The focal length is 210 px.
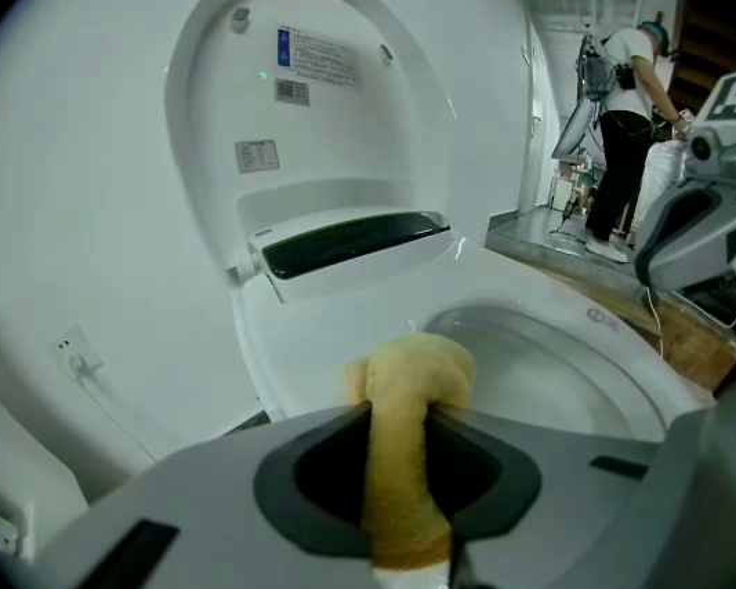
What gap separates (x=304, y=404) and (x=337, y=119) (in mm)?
353

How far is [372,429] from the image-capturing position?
3.33 inches

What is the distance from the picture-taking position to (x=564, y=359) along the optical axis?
21.9cm

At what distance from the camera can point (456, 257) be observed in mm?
306

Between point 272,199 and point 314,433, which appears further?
point 272,199

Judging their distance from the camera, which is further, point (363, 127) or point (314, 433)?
point (363, 127)

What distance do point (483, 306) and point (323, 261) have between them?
220 mm

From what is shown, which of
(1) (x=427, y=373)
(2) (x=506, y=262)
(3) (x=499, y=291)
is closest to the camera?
(1) (x=427, y=373)

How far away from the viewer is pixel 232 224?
20.4cm

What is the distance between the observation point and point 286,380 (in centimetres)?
13.3

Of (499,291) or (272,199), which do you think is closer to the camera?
(272,199)

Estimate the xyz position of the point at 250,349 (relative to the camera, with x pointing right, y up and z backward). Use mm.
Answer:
(-94, -44, -154)

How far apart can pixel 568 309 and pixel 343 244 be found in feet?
0.993

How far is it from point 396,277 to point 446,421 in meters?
0.192

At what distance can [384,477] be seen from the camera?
0.246 feet

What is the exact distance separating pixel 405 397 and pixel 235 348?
43.1cm

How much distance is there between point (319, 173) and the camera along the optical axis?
0.259m

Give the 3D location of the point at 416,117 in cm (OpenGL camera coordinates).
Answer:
(8.6, 34.8, -33.0)

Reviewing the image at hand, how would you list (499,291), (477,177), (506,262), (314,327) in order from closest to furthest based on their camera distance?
(314,327), (499,291), (506,262), (477,177)

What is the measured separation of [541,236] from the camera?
3.579ft

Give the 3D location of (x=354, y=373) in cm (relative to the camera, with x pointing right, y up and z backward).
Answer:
(-0.8, -4.3, -11.1)

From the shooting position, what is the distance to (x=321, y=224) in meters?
0.235

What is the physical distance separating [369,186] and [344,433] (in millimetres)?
338
